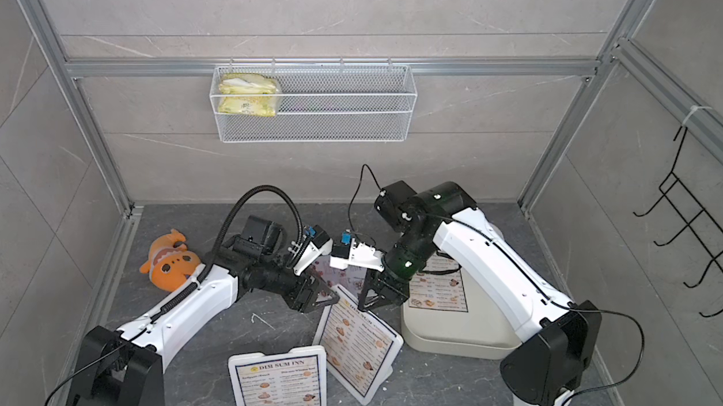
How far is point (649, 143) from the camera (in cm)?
86.0
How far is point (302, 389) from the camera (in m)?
0.759
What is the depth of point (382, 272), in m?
0.695
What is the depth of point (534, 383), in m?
0.506
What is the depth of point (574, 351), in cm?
52.8
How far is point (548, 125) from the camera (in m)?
1.068
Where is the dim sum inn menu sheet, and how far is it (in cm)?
(285, 392), 76.7 cm
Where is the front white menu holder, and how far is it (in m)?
(279, 391), 0.765 m
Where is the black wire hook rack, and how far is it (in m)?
(673, 186), 0.773 m
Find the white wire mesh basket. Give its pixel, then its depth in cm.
(252, 103), 88.5 cm
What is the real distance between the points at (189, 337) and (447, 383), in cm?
60.0
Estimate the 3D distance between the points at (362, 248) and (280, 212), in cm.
53.8
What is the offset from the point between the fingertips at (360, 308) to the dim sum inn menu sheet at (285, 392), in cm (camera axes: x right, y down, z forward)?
-13.6, 15.3, 0.3
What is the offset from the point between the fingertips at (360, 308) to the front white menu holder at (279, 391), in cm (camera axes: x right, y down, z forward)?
-14.8, 15.0, 0.0
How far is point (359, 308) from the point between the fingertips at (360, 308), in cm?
1.0
